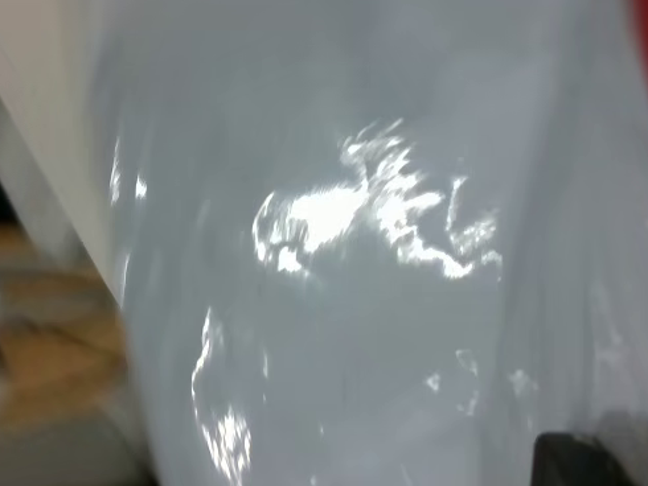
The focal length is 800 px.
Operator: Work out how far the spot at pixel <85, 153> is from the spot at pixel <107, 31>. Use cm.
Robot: 4.4 centimeters
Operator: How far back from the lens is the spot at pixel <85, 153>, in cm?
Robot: 28.6 centimeters
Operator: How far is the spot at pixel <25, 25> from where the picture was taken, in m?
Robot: 0.302 meters
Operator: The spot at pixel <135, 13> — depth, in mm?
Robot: 259 millimeters
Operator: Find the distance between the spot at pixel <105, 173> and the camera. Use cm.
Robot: 27.9 centimeters
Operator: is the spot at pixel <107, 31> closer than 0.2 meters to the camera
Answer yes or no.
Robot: No
